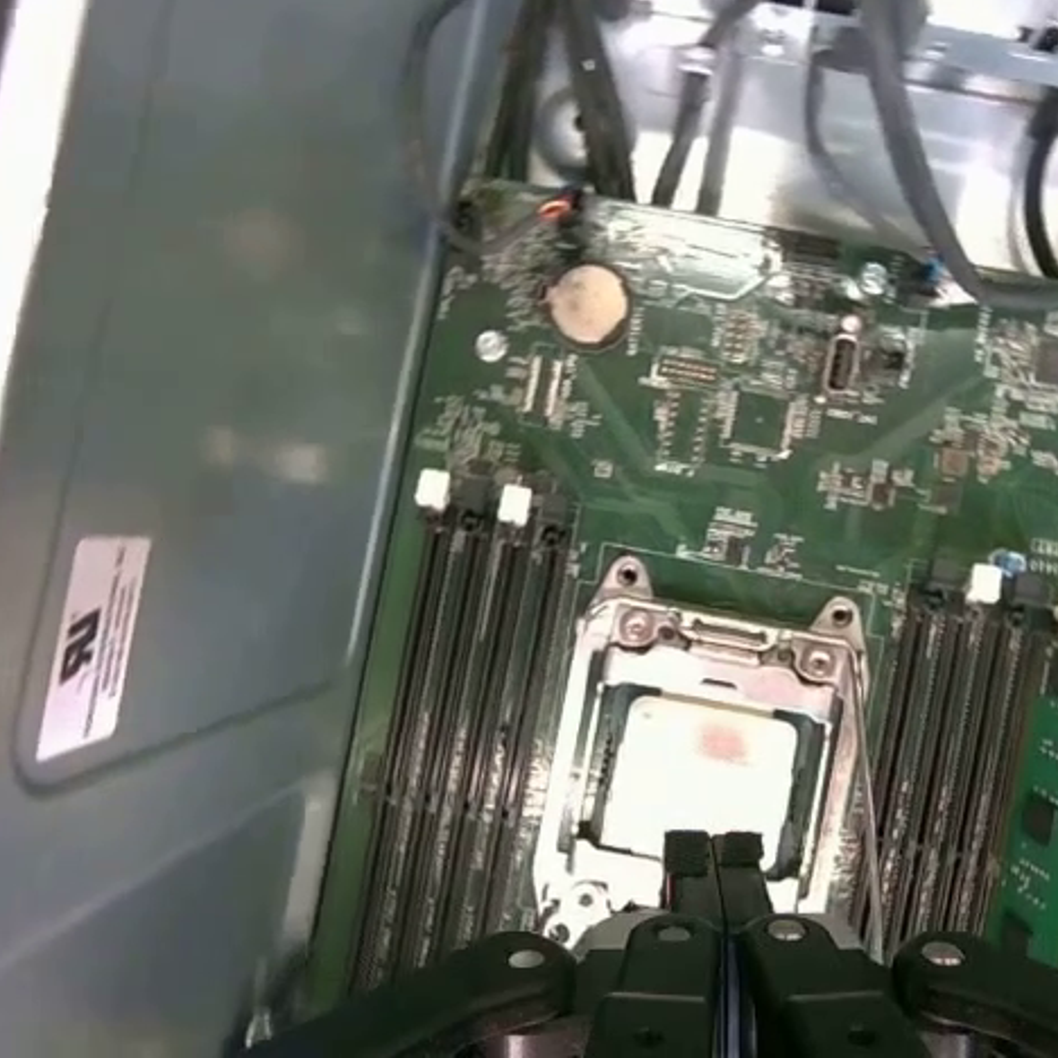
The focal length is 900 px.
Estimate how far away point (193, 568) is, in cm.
14.5
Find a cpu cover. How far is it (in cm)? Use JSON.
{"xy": [713, 647], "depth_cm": 22.5}
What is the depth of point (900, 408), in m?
0.23
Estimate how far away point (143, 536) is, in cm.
13.0
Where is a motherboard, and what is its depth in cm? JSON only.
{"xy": [894, 423], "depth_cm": 23.2}
